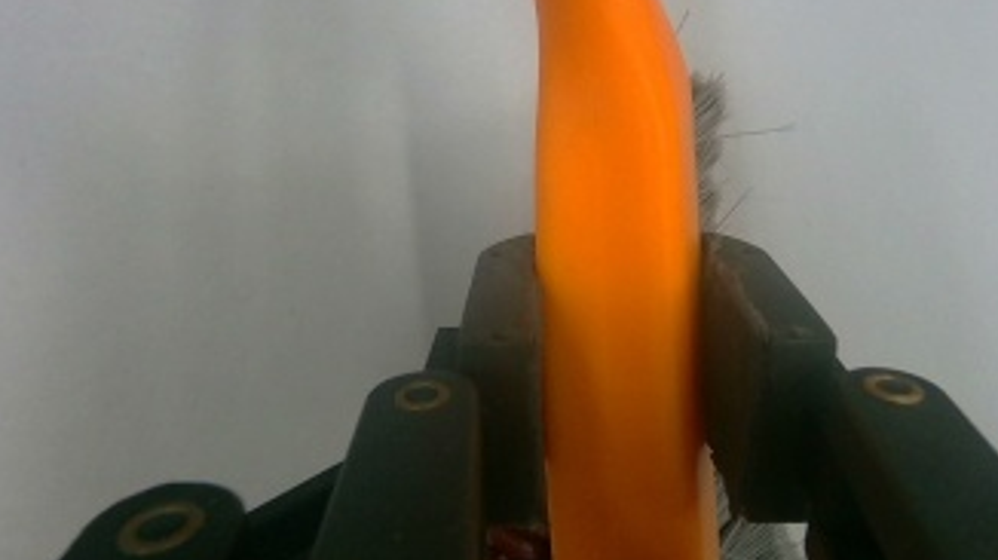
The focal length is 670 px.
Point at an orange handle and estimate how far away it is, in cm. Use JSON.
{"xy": [629, 475], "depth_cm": 8.6}
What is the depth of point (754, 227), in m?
0.168
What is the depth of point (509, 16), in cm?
16.8
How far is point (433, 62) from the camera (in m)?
0.161
